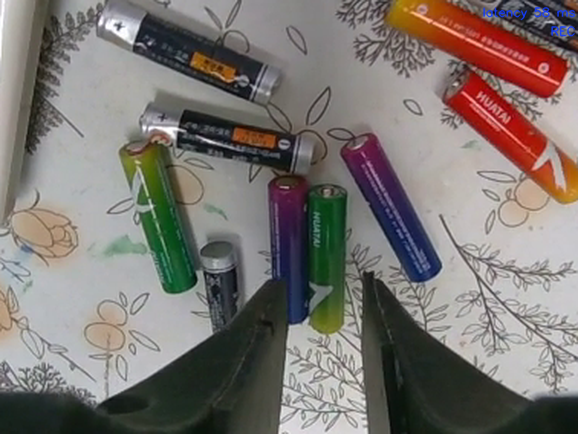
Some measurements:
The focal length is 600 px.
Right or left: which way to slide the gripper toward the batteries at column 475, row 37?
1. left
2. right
2
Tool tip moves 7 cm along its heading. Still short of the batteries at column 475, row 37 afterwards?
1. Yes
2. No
2
